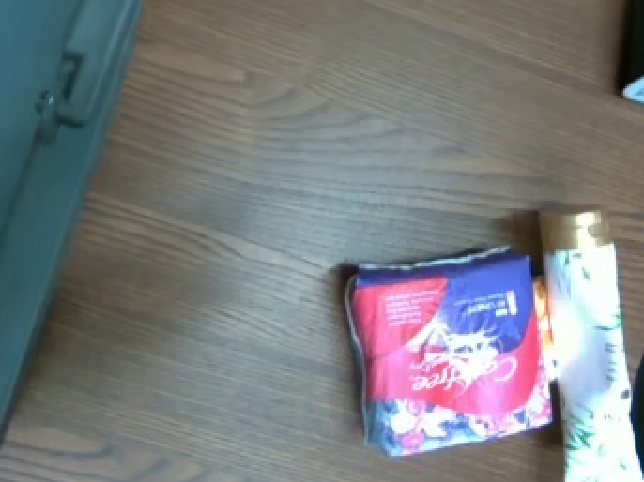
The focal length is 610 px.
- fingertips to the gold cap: 0.397 m
